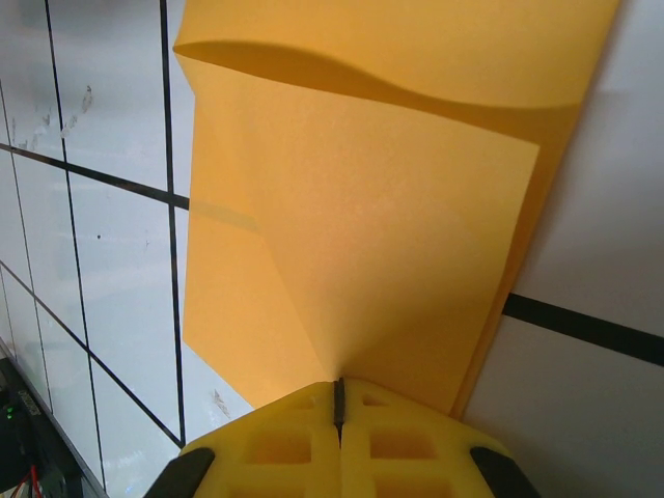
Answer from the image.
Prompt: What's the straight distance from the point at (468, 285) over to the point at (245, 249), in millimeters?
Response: 63 mm

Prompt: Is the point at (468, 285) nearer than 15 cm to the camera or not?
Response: yep

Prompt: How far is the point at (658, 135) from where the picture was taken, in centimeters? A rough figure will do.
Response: 5 cm

